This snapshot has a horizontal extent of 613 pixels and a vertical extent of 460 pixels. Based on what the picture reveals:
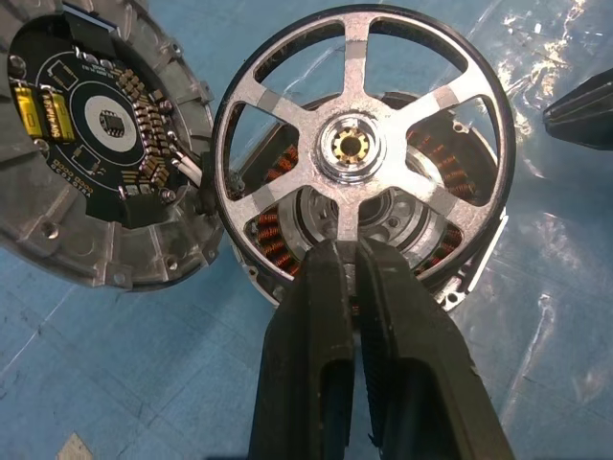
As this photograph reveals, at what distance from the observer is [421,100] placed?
96 mm

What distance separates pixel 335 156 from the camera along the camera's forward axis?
9.5cm

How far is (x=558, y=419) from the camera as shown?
12.4cm

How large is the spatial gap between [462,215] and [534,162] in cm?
9.8

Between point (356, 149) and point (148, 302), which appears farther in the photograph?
point (148, 302)

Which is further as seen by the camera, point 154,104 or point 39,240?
point 154,104

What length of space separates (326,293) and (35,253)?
55 mm

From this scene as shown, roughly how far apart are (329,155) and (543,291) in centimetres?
10.4

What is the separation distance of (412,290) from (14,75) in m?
0.10

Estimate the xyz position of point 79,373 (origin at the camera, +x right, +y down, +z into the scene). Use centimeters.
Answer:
(-9.3, 5.9, 15.6)

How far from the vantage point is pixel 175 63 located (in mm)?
132

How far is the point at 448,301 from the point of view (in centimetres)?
12.0

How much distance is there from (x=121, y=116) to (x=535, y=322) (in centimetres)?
15.6

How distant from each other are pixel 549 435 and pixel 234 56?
0.765ft

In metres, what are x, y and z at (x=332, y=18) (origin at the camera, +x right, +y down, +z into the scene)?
(0.007, -0.056, 0.099)

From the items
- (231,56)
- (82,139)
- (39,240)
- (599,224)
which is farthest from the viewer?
(231,56)

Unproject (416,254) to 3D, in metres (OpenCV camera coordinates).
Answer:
(0.037, 0.007, 0.127)

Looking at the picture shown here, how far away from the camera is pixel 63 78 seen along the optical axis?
93 millimetres

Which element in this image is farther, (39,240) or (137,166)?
(137,166)

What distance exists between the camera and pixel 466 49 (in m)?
0.09

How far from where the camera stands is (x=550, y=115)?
13.1cm

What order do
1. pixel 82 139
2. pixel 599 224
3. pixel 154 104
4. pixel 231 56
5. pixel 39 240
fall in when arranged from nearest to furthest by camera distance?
pixel 39 240, pixel 82 139, pixel 154 104, pixel 599 224, pixel 231 56

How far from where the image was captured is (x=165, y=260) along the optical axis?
0.10 metres
